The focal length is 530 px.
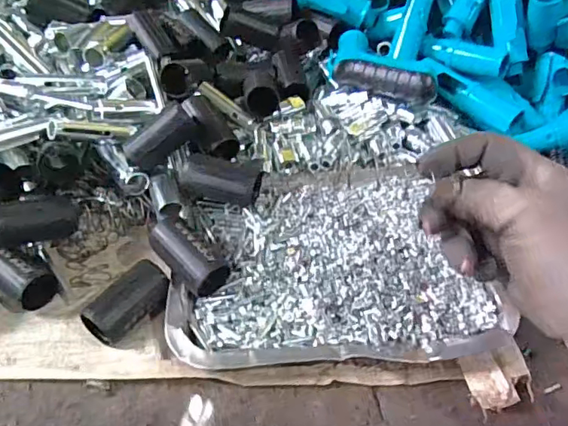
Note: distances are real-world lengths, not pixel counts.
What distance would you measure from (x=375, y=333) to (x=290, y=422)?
8.5cm

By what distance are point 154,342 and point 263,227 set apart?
128 mm

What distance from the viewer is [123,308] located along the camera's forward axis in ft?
1.233

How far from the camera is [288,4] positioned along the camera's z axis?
602 millimetres

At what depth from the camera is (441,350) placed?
37.0cm

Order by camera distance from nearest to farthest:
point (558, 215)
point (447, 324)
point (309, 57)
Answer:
point (558, 215)
point (447, 324)
point (309, 57)

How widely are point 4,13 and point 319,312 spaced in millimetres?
497

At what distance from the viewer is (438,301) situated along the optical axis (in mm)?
392

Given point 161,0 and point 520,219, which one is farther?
point 161,0

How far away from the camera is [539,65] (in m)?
0.565

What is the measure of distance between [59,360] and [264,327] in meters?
0.149

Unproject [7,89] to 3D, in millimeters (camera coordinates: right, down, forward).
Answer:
(-239, -107, 453)

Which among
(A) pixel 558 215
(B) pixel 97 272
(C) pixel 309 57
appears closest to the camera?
(A) pixel 558 215

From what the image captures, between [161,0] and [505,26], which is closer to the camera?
[505,26]

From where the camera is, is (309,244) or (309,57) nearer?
(309,244)

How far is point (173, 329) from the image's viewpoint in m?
0.370

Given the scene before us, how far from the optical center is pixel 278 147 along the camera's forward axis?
502mm

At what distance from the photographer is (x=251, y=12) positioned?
59.1 cm

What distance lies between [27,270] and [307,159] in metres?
0.253

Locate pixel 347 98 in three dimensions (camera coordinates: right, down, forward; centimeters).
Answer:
(6.7, -12.2, 55.7)

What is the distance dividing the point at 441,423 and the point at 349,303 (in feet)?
0.330

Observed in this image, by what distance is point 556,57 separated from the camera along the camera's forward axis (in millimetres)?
563

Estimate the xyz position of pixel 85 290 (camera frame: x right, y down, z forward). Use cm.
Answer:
(-15.7, 6.1, 41.7)
